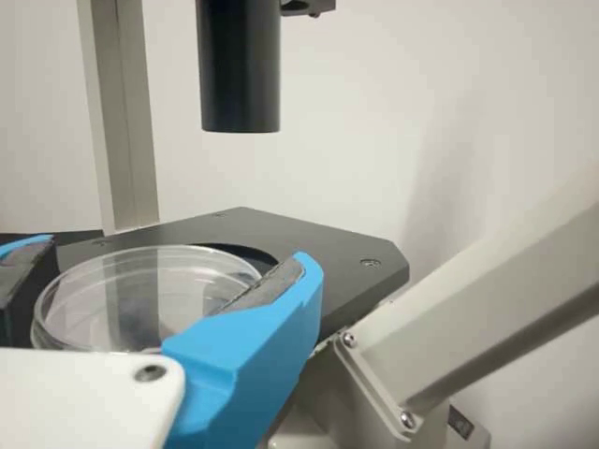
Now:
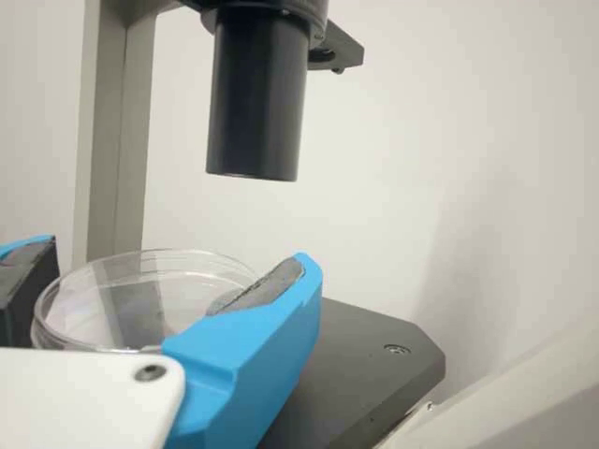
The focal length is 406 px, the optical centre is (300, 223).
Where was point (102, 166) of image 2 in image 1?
[119, 180]
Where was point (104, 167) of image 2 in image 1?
[121, 181]
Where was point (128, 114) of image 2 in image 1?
[137, 135]
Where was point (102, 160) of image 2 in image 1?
[119, 175]
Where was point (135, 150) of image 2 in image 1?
[145, 164]
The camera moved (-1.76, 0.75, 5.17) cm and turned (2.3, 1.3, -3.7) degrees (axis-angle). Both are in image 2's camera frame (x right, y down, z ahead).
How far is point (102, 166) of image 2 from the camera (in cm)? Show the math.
Match in image 1: (119, 180)
Lens distortion: small
Corrected for the turn = (119, 180) rotated by (-2.3, -1.3, 3.7) degrees = (111, 184)
Disparity in y = 184 − 166 = 18 px
Pixels from centre = 184 − 223 = -39 px
Depth = (focal length × move down − pixels from centre × move ahead) ÷ disparity = (406 × 0.75 − (-39) × 5.17) ÷ 18 = (304.5 − (-201.63)) ÷ 18 = 506.13 ÷ 18 = 28.1 cm
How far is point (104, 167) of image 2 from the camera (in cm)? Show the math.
Match in image 1: (121, 181)
Lens distortion: small
Corrected for the turn = (121, 181) rotated by (-2.3, -1.3, 3.7) degrees = (113, 185)
Disparity in y = 185 − 167 = 18 px
Pixels from centre = 185 − 223 = -38 px
Depth = (focal length × move down − pixels from centre × move ahead) ÷ disparity = (406 × 0.75 − (-38) × 5.17) ÷ 18 = (304.5 − (-196.46)) ÷ 18 = 500.96 ÷ 18 = 27.8 cm
